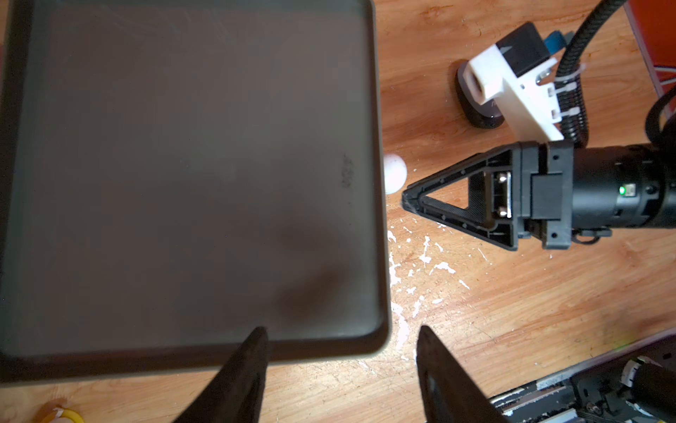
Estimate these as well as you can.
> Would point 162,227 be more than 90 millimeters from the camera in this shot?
yes
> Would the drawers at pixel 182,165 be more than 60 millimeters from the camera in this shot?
yes
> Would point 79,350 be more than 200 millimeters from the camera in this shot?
no
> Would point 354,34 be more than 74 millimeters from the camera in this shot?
yes
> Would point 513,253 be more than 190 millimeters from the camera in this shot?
yes
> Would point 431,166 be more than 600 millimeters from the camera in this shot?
no
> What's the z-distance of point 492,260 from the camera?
358 millimeters
